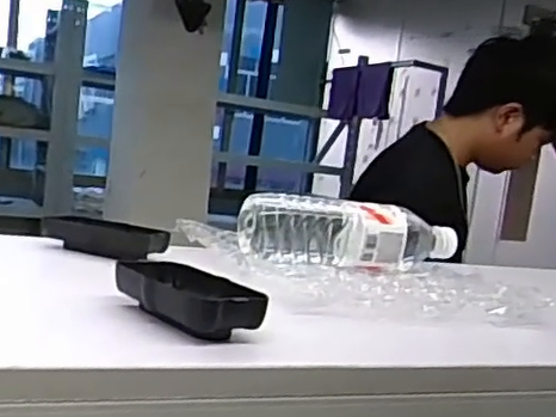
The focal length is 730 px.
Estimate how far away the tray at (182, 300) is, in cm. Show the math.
Opposite edges: (114, 273), (261, 324)
Real size ≈ 9.3 cm
Size in pixels = sqrt((261 - 114)^2 + (324 - 273)^2) = 156 px
Distance = focal length * real size / size in pixels = 730 * 9.3 / 156 = 43.5 cm
